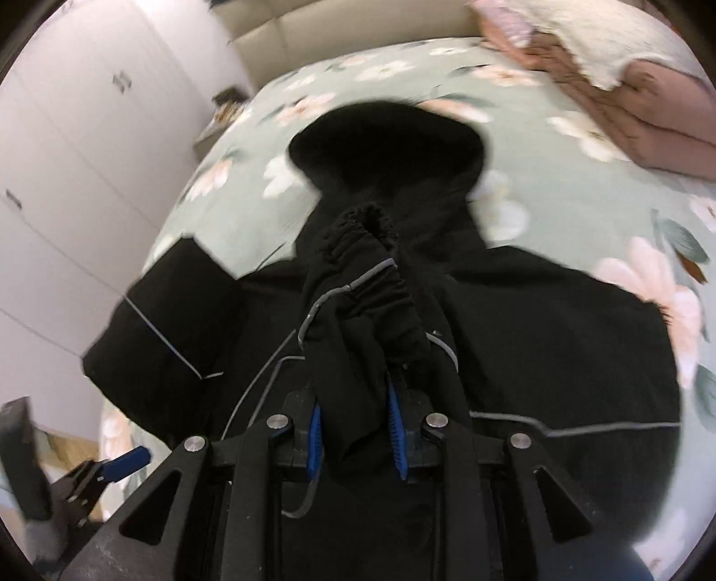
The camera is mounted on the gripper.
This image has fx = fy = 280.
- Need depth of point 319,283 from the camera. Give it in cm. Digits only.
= 11.8
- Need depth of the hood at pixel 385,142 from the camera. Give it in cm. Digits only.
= 33.8
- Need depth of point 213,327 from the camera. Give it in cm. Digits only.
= 32.2
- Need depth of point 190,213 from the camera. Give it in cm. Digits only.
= 60.3
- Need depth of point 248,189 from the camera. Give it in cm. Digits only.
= 55.7
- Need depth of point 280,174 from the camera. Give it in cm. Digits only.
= 54.6
